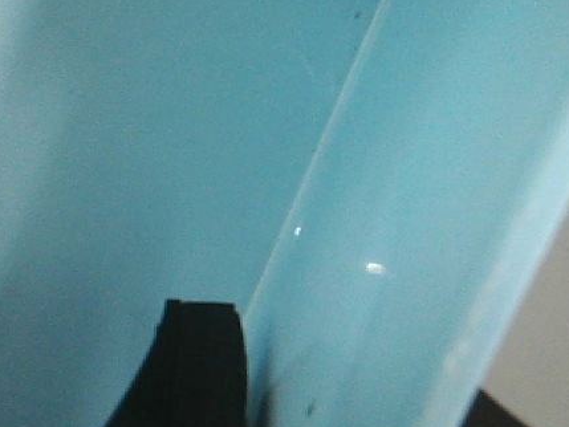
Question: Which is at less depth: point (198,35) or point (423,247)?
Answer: point (423,247)

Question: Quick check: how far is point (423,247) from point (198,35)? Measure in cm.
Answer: 10.5 cm

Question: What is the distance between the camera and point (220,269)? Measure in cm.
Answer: 18.2 cm

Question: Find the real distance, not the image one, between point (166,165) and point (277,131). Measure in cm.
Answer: 3.1 cm

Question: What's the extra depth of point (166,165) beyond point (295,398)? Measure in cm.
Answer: 7.4 cm

